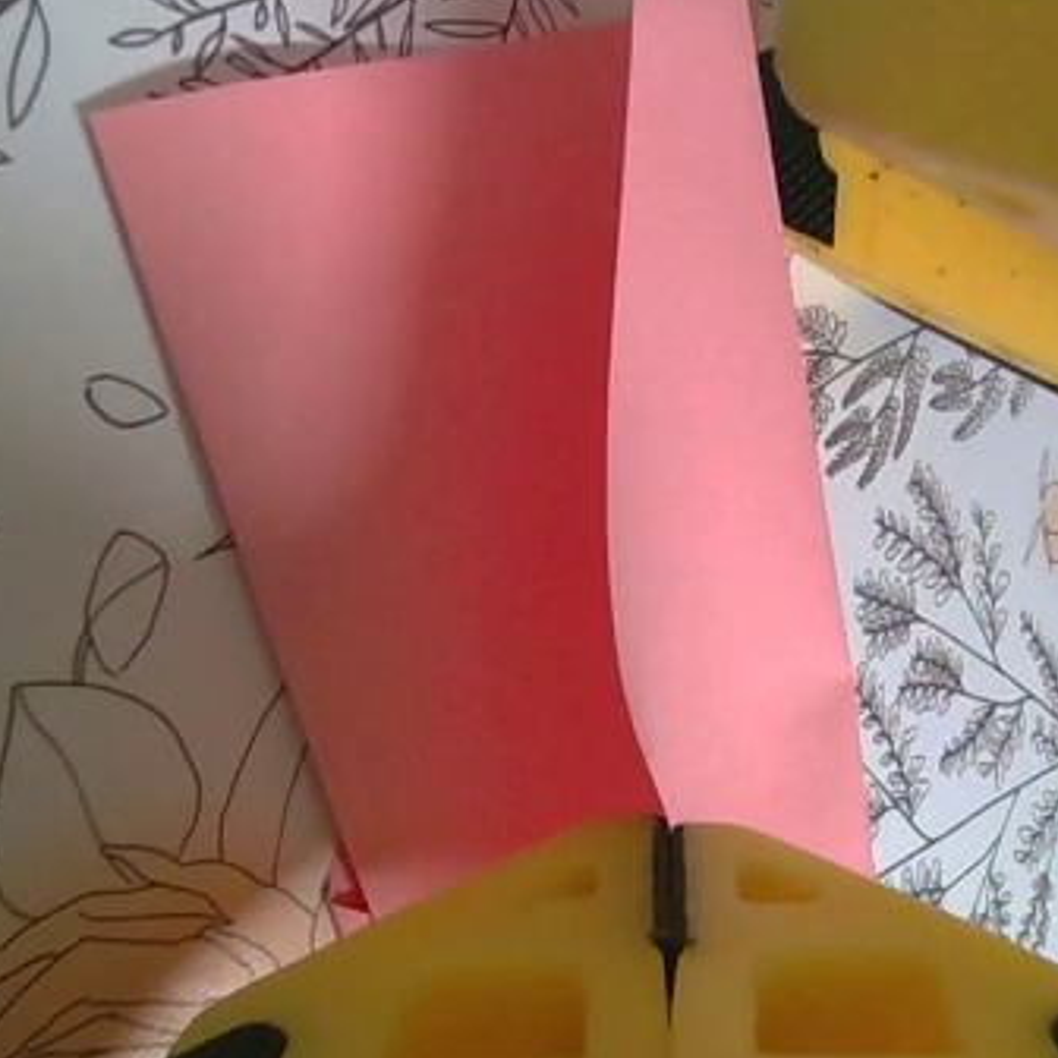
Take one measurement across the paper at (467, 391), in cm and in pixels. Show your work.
Real size: about 4.8 cm
Endpoints: (200, 434), (791, 341)
Size in the image = sqrt((791 - 200)^2 + (434 - 341)^2) = 598 px
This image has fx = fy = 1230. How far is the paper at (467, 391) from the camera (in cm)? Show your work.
Distance from the camera = focal length * real size / size in the image = 1230 * 4.8 / 598 = 9.9 cm
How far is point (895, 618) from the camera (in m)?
0.17
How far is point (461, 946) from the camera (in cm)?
7.1
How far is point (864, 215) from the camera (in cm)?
13.4
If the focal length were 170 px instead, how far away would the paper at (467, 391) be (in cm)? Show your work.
Distance from the camera = focal length * real size / size in the image = 170 * 4.8 / 598 = 1.4 cm
